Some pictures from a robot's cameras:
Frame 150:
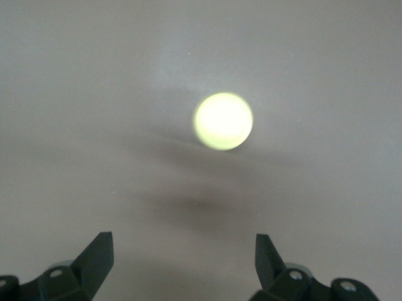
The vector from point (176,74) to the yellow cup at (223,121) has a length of 11.8 centimetres.
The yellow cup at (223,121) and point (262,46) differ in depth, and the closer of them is the yellow cup at (223,121).
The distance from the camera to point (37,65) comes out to 31.6 centimetres.
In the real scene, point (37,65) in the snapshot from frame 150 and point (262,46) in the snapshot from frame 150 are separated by 29.3 centimetres, point to point.
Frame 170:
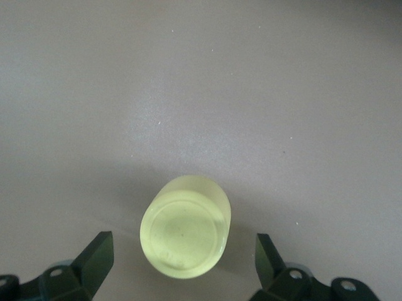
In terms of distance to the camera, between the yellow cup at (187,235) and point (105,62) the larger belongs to point (105,62).
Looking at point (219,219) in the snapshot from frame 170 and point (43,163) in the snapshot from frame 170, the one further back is point (43,163) in the snapshot from frame 170.
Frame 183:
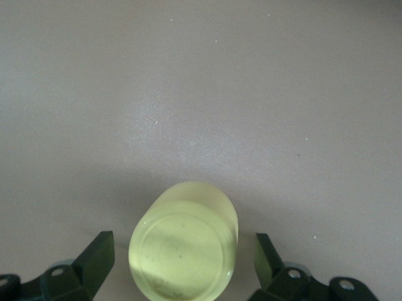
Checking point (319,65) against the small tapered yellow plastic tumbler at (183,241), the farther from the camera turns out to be point (319,65).
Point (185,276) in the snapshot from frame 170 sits 15.0 centimetres from the camera.
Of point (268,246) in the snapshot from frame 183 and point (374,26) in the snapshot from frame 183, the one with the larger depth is point (374,26) in the snapshot from frame 183.
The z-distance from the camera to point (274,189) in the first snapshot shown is 32.7 centimetres.
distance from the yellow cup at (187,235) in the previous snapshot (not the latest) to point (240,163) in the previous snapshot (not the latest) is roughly 10.7 centimetres
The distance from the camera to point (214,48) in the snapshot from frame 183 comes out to 21.9 centimetres.
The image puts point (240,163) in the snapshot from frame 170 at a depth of 23.5 centimetres.
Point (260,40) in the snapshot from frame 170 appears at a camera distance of 24.6 centimetres.
